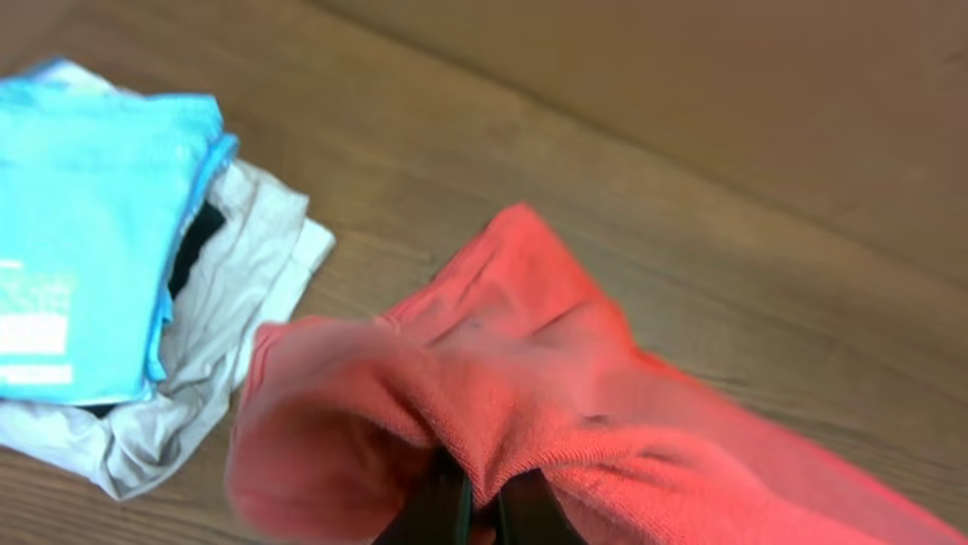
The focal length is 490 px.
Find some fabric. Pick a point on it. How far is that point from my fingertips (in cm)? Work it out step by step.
Where the fingertips would meet: at (480, 447), depth ≈ 9.5 cm
Fabric: at (112, 158), depth ≈ 33.7 cm
Ahead = object depth − fingertip depth = 33.7 − 9.5 = 24.2 cm
Right of the fingertips ≈ -25.7 cm
Down from the fingertips ≈ -11.4 cm
Total distance = √(ahead² + right² + down²) = √(24.2² + (-25.7)² + (-11.4)²) = 37.1 cm
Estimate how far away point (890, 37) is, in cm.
41.9
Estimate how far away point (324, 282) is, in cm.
48.5
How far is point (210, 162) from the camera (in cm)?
38.1
